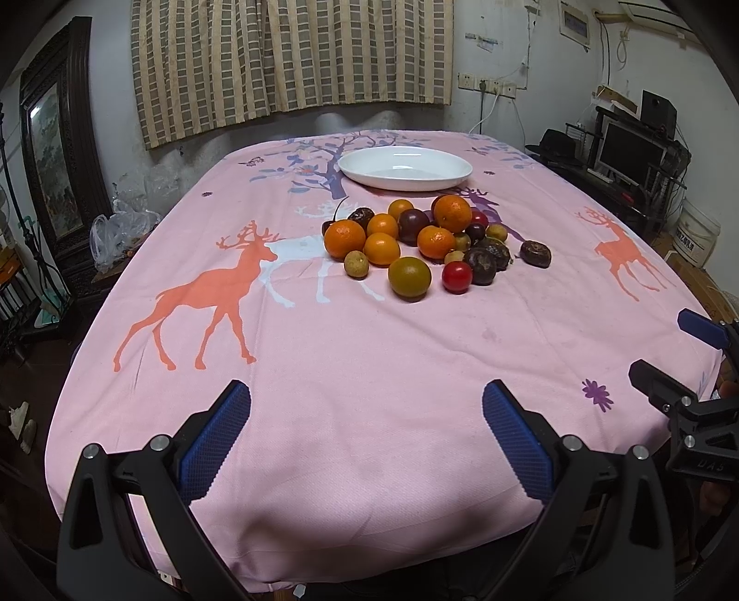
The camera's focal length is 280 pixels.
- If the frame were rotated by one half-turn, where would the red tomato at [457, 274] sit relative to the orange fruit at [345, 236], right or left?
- Left
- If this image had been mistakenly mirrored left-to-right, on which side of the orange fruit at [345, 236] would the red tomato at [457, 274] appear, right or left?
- Left
